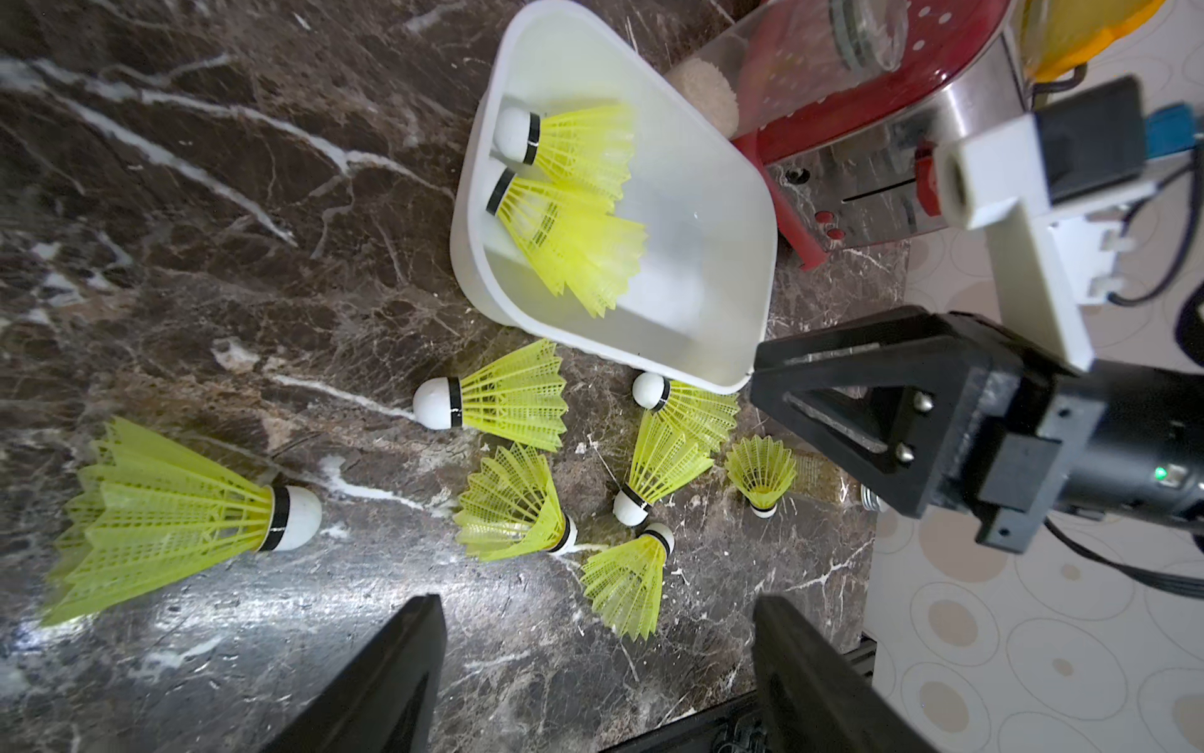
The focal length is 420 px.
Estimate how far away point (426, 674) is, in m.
0.086
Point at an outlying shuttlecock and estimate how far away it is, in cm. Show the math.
Location: (624, 571)
Edge pixels: (582, 567), (662, 584)
Size in the image = √((662 − 582)² + (584 − 567)²) = 82 px
Actual size ≈ 5.9 cm
Depth = focal length × actual size ÷ size in the image = 420 × 5.9 ÷ 82 = 30.2 cm
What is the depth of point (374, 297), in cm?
22.3
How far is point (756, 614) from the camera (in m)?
0.093
